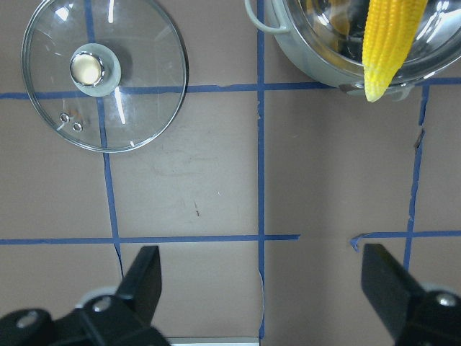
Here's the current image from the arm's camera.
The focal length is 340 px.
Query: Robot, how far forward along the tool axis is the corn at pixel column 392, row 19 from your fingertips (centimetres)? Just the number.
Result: 12.3
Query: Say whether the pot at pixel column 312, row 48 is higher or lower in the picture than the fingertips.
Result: higher
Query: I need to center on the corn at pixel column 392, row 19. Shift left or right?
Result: right
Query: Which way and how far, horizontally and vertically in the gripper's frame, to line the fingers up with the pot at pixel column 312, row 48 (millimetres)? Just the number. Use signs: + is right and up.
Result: [63, 124]
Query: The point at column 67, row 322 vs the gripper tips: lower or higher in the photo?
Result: lower
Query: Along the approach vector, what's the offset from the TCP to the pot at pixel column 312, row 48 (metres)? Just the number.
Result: 0.221
